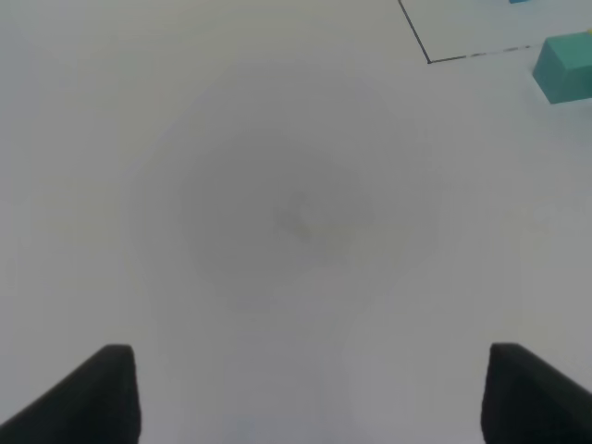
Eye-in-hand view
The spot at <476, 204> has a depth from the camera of 42.4 cm.
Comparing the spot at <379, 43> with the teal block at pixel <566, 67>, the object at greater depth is the spot at <379, 43>.
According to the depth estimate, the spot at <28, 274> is 40.9 cm from the camera.
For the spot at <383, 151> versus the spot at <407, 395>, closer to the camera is the spot at <407, 395>.
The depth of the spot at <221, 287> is 39.5 cm.
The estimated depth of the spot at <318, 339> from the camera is 36.9 cm.
